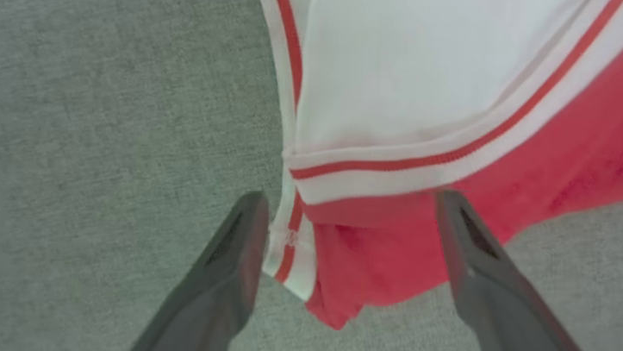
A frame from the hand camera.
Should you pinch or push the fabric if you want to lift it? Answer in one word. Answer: Pinch
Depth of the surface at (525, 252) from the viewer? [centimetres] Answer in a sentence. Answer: The estimated depth of the surface at (525, 252) from the camera is 15.1 centimetres.
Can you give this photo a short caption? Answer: Gripper over folded cloth
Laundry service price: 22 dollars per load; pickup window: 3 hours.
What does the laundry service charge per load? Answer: 22 dollars
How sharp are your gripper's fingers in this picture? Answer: They look blurry and out of focus.
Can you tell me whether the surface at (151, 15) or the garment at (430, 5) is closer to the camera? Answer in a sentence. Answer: Comparing how far the surface at (151, 15) and the garment at (430, 5) are from the camera, the nearer is the garment at (430, 5).
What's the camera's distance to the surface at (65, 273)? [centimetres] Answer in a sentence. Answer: Seen from the camera, the surface at (65, 273) lies at a depth of 16.5 centimetres.
